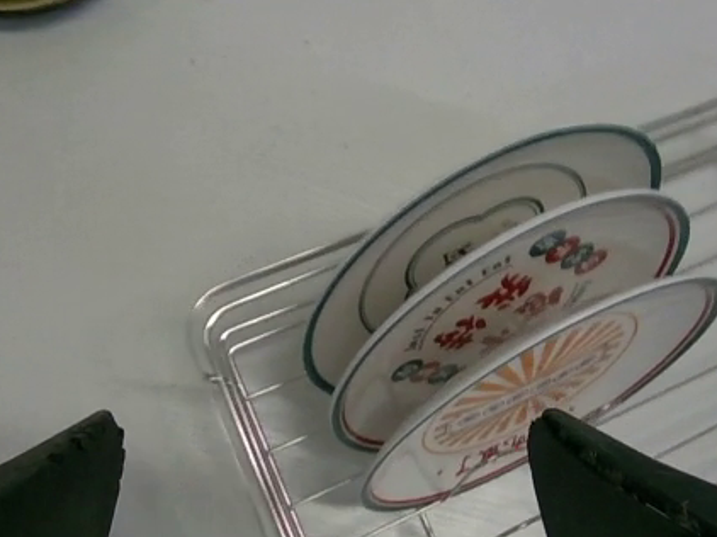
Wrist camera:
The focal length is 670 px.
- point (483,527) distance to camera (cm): 36.4
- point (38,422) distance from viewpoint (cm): 33.5
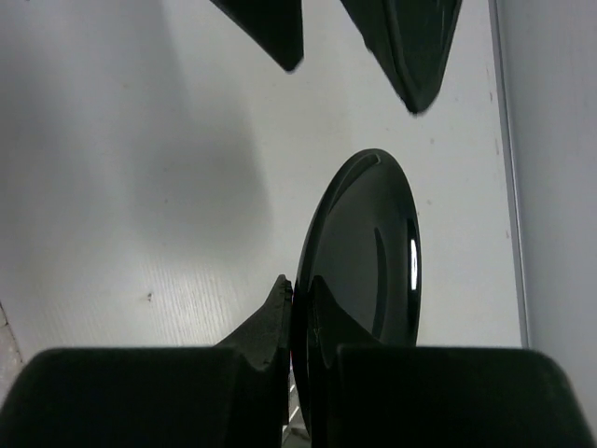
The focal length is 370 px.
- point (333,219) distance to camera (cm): 16.4
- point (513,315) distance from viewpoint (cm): 65.0
